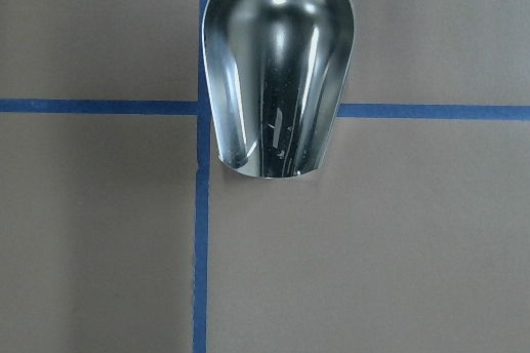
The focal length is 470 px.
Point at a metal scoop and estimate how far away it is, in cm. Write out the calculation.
Pixel: (279, 26)
Edges: (203, 40), (353, 40)
Span in pixels = 353 - 203 = 150 px
True span ~ 9.5 cm
Distance from the camera = focal length * true span / span in pixels = 470 * 9.5 / 150 = 29.8 cm
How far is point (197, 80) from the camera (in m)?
0.34
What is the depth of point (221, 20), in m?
0.30
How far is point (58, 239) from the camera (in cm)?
34.8
